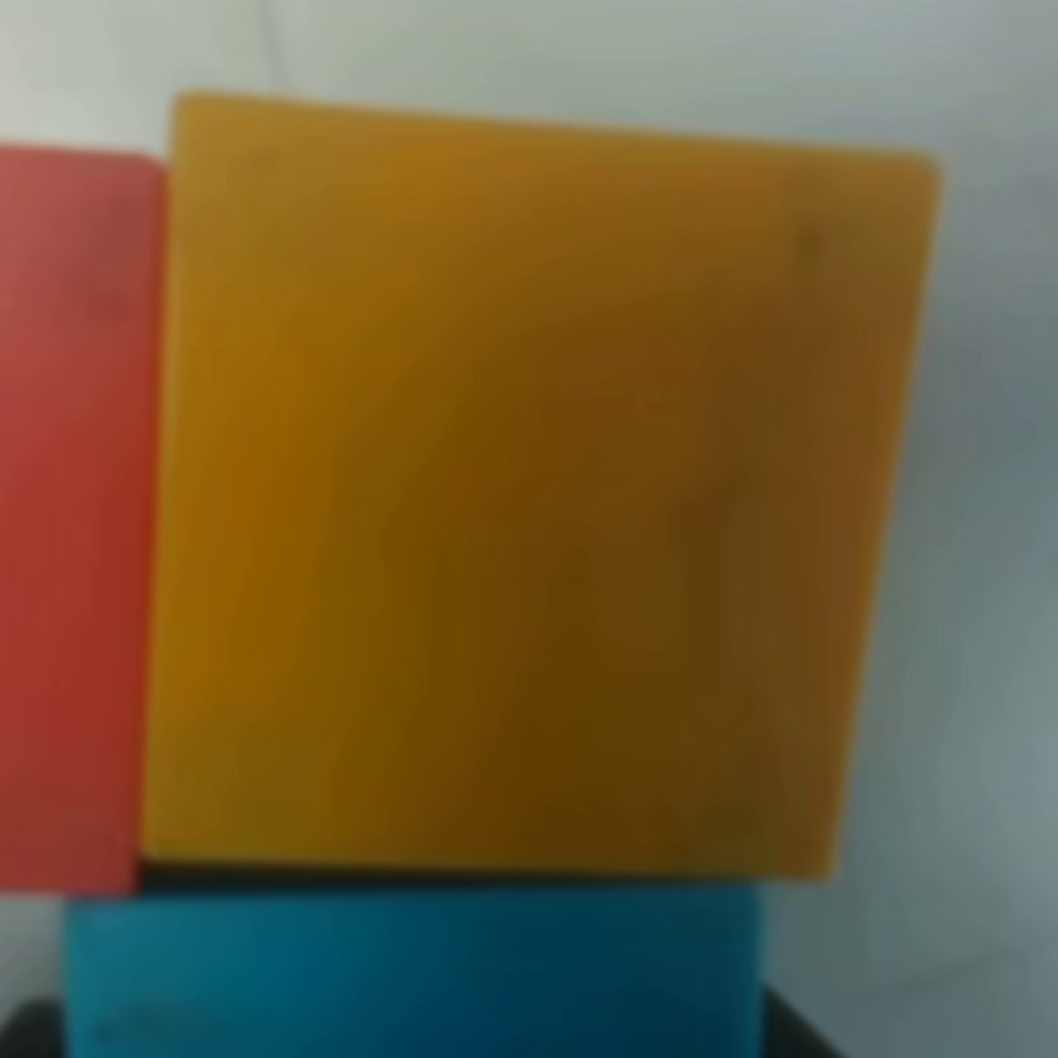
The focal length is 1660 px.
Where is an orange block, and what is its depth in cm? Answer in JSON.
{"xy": [538, 402], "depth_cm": 8.7}
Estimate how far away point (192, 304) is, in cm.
8.6
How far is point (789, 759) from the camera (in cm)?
9.2
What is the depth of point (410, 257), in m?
0.086
